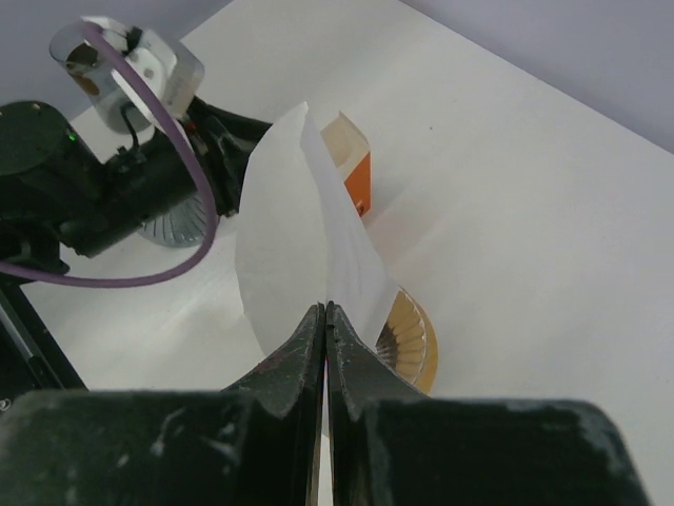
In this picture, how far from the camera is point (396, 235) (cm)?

50.9 cm

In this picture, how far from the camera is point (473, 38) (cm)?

61.3 cm

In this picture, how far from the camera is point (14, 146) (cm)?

24.0 cm

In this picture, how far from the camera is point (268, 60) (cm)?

64.2 cm

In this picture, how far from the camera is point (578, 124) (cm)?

53.7 cm

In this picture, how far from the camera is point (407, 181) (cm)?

53.5 cm

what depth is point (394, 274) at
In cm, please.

49.0 cm

